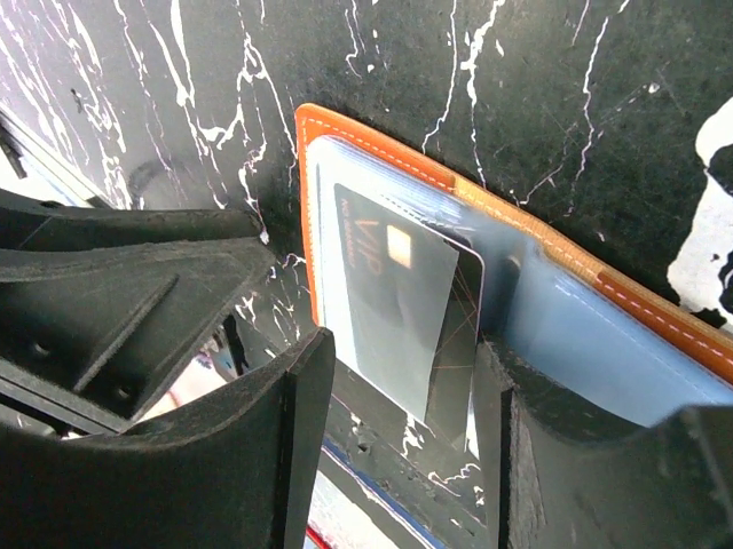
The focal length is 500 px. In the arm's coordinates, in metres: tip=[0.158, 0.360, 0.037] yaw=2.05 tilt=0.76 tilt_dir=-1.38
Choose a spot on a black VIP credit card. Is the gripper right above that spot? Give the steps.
Black VIP credit card: pixel (412, 271)
Where the gripper would land: (407, 331)
Gap right in the image ≈ 0.001 m
Gap up in the image ≈ 0.024 m
Image right, in the arm's axes = (cos(yaw), sin(yaw)) = (cos(2.05), sin(2.05)) = (-0.461, 0.887)
Image up, in the arm's axes = (-sin(yaw), cos(yaw)) = (-0.887, -0.461)
Move = gap right * image right + gap up * image up = 0.001 * (-0.461, 0.887) + 0.024 * (-0.887, -0.461) = (-0.022, -0.010) m
Target = tip + move = (0.158, 0.360) + (-0.022, -0.010) = (0.136, 0.350) m
Distance to move = sqrt((-0.022)^2 + (-0.010)^2) = 0.024 m
Lined up (within 0.02 m)? 0.024 >= 0.02, so no
